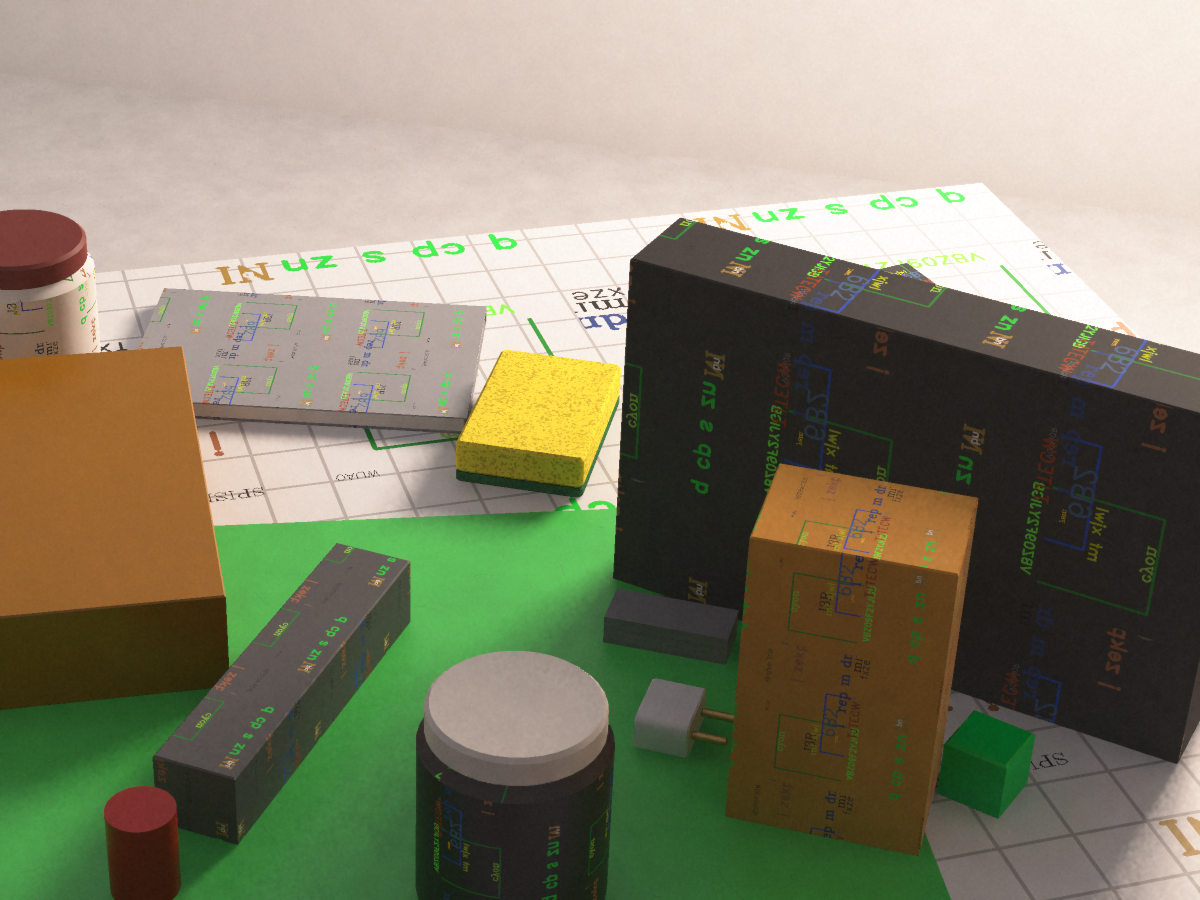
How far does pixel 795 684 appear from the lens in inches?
42.55

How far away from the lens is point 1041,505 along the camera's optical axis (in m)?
1.146

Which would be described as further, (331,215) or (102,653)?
(331,215)

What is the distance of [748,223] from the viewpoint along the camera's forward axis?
65.78 inches

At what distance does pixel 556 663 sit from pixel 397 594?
0.638ft

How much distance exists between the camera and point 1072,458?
1127mm

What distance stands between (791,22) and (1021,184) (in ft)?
1.424

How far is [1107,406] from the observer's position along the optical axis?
1106mm

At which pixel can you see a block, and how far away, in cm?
(986, 764), 112.6 cm

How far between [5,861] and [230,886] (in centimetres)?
10.2

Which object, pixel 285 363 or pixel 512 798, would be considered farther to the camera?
pixel 285 363

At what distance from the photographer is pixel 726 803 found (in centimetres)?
112.5

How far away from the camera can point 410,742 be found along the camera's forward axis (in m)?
1.167

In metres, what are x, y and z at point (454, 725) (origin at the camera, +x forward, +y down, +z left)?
(1.010, 0.114, 0.060)

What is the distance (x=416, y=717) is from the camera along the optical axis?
1.184 meters

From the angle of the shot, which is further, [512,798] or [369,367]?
[369,367]

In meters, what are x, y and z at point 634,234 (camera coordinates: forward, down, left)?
(1.649, -0.146, -0.023)

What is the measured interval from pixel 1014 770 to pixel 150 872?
397 millimetres
